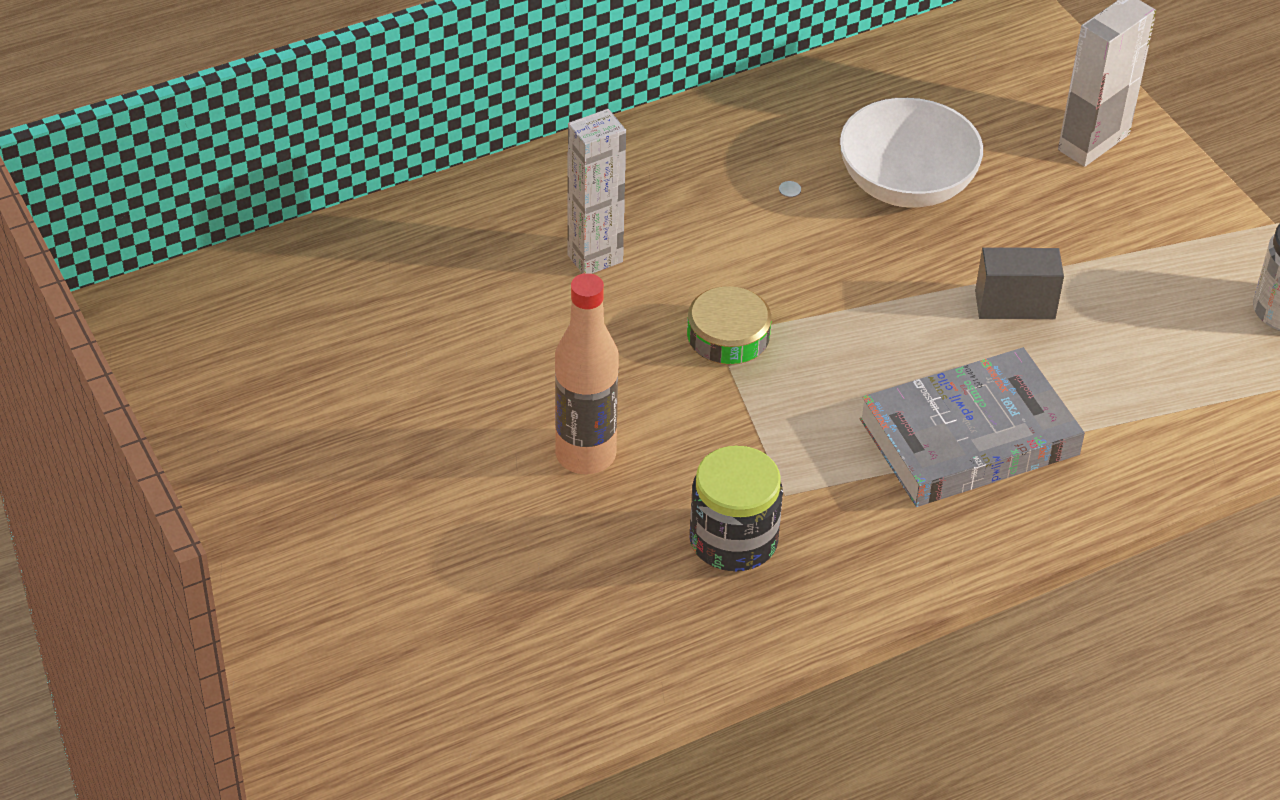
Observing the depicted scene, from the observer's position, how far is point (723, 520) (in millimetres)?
2370

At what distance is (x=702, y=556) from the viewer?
7.951ft

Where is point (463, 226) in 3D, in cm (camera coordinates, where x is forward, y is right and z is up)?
(273.6, -18.8, 18.5)

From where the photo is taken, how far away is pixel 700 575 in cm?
242.3

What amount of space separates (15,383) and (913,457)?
0.849m

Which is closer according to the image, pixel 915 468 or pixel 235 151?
pixel 915 468

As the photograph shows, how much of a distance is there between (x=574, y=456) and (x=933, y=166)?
1.931 ft

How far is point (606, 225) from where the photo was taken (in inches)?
104.36

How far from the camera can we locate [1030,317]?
2.656 m

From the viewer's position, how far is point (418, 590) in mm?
2403

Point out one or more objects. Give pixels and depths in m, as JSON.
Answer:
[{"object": "bottle", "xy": [586, 383], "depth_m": 2.409}, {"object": "box", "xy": [1106, 79], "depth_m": 2.735}]

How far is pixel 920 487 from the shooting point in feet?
8.081

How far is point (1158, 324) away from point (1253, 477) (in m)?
0.217

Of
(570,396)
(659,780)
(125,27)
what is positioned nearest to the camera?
(570,396)

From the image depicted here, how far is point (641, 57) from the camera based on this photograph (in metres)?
2.822

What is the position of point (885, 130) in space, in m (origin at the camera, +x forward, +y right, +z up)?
(2.821, 0.270, 0.296)

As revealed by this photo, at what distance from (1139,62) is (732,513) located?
2.523ft

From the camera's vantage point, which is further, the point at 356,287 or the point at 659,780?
the point at 659,780
